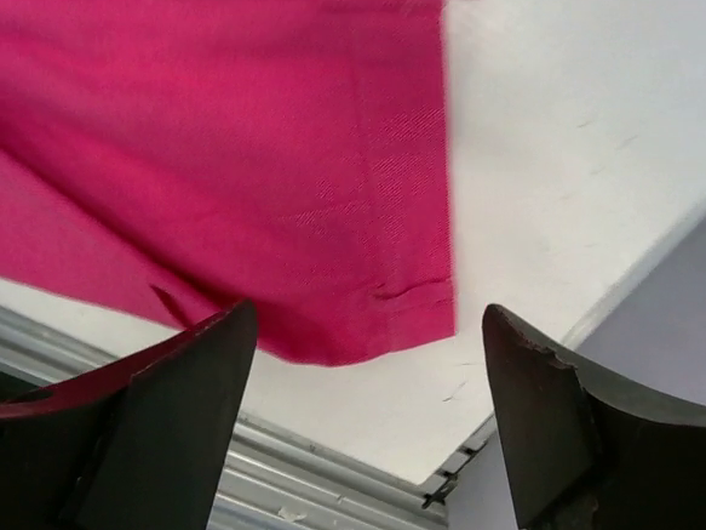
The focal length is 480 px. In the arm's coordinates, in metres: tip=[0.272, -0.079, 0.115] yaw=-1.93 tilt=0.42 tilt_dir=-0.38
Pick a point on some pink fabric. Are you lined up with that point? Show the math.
Pink fabric: at (222, 129)
Where the gripper would land: (375, 201)
Gap right in the picture ≈ -0.071 m
Gap up in the picture ≈ 0.038 m
Picture right, in the arm's axes = (cos(yaw), sin(yaw)) = (cos(-1.93), sin(-1.93)) = (-0.352, -0.936)
Picture up, in the arm's axes = (-sin(yaw), cos(yaw)) = (0.936, -0.352)
Move = gap right × picture right + gap up × picture up = -0.071 × (-0.352, -0.936) + 0.038 × (0.936, -0.352) = (0.061, 0.053) m
New position = tip + move = (0.272, -0.079) + (0.061, 0.053) = (0.333, -0.026) m
Length of the move = √(0.061² + 0.053²) = 0.081 m
Lined up (within 0.02 m)? 0.081 ≥ 0.02, so no
